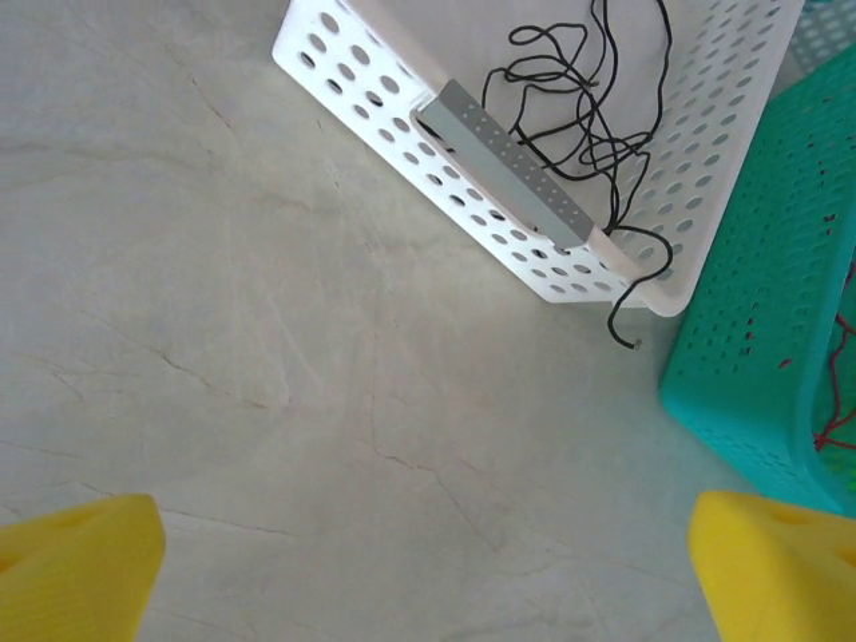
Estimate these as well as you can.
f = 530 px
Along the tool axis, the white basket seen at (376, 60) sits beyond the tool tip by 14 centimeters.
The forward offset of the teal basket seen at (746, 381) from the gripper's fingertips along the approach axis is 17 centimeters.
To bring the tool in line with the teal basket seen at (746, 381), nudge it right.
The in-plane displacement between the gripper axis and the white basket seen at (376, 60) amounts to 2 centimeters left and 7 centimeters up.
